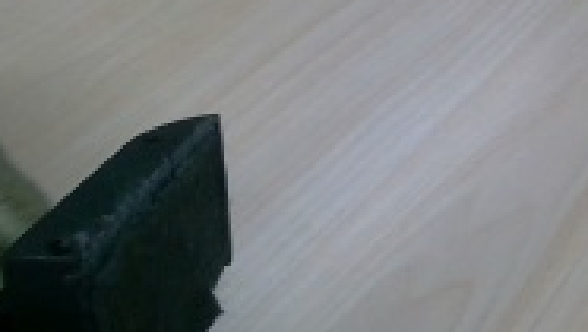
What's the distance to point <232, 150> from the camera position?
A: 0.21 m B: 0.30 m
B
If you measured straight from point <232, 150> to point <260, 7> with a ruler, what would you get?
A: 0.15 m B: 0.02 m C: 0.08 m D: 0.04 m
C
which of point <260, 7> and point <96, 197> does the camera see from farther away
A: point <96, 197> B: point <260, 7>
B
Does point <548, 181> sit beyond the 0.7 m mark from the camera?
A: No B: Yes
A
Please give distance of point <485, 251> from point <548, 181>.
A: 0.08 m B: 0.04 m
B
Which of these is closer to the viewer: point <289, 308> or point <128, 86>?
A: point <128, 86> B: point <289, 308>
B
Range to point <485, 251>?
A: 0.26 m B: 1.08 m C: 0.53 m
A
How far is point <128, 86> to point <289, 308>?
A: 0.57 m B: 0.13 m C: 0.27 m D: 1.21 m
B
